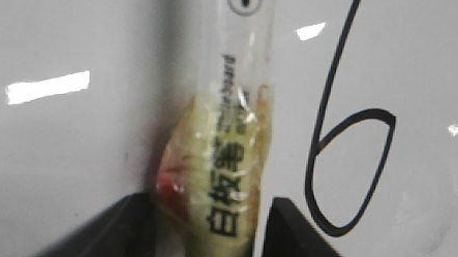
The image puts the marker @ (x=213, y=160) at a depth of 10.2 centimetres.
The TCP, moving up or down in the tool frame to center on the marker @ (x=213, y=160), needs to go 2.2 centimetres up.
